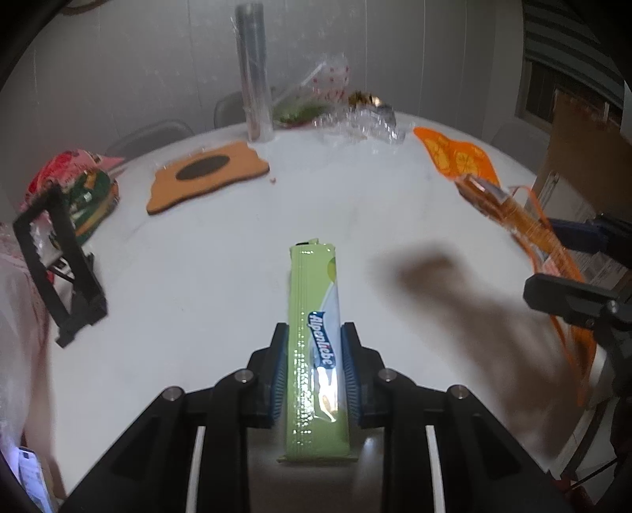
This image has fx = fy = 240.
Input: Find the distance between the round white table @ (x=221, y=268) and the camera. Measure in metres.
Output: 0.195
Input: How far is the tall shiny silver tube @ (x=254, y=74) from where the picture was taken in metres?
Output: 0.321
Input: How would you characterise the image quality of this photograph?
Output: Somewhat soft and hazy
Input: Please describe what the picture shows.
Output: A black gripper holds a green Alpenliebe candy pack over a round white table, with various packages and other objects arranged around the table's edge.
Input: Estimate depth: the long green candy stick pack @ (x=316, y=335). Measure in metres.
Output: 0.115
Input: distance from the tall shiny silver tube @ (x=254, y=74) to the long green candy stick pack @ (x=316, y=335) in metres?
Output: 0.443
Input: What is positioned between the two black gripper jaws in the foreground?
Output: A green candy pack
